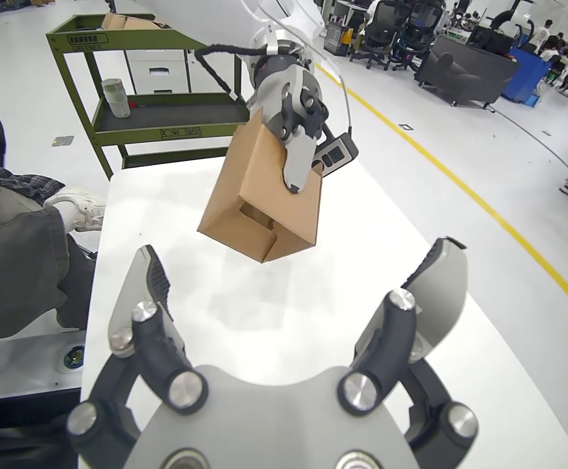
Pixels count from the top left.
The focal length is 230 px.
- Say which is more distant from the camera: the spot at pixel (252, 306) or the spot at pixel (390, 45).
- The spot at pixel (390, 45), I'd say.
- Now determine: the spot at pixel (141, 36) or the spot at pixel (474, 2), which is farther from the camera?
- Probably the spot at pixel (474, 2).
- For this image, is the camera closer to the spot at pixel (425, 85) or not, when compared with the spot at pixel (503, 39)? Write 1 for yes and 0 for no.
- 0
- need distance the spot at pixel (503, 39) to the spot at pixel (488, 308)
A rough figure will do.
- About 363 cm, straight-line.
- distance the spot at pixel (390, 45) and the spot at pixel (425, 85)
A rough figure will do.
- My estimate is 85 cm.
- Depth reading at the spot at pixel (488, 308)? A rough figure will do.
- The spot at pixel (488, 308) sits about 110 cm away.
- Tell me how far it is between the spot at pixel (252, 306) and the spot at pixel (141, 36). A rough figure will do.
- Roughly 80 cm in a straight line.
